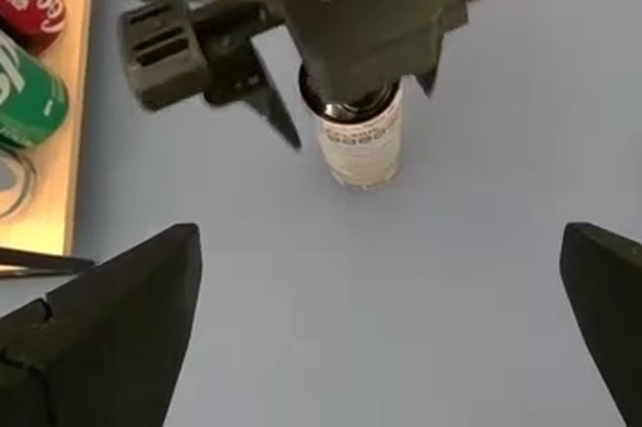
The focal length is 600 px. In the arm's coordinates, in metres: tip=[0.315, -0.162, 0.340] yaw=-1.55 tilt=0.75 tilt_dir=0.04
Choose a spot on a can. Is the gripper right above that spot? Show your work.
Can: at (360, 154)
Going straight down, the gripper lands at: (351, 358)
Offset right in the picture ≈ 0.006 m
Offset up in the picture ≈ 0.113 m
Picture right, in the arm's axes = (cos(yaw), sin(yaw)) = (cos(-1.55), sin(-1.55)) = (0.021, -1.000)
Picture up, in the arm's axes = (-sin(yaw), cos(yaw)) = (1.000, 0.021)
Move = offset right * picture right + offset up * picture up = 0.006 * (0.021, -1.000) + 0.113 * (1.000, 0.021) = (0.113, -0.004) m
Goal = tip + move = (0.315, -0.162) + (0.113, -0.004) = (0.428, -0.166) m
Length of the move = sqrt(0.113^2 + (-0.004)^2) = 0.113 m
Lined up (within 0.02 m)? 0.113 >= 0.02, so no
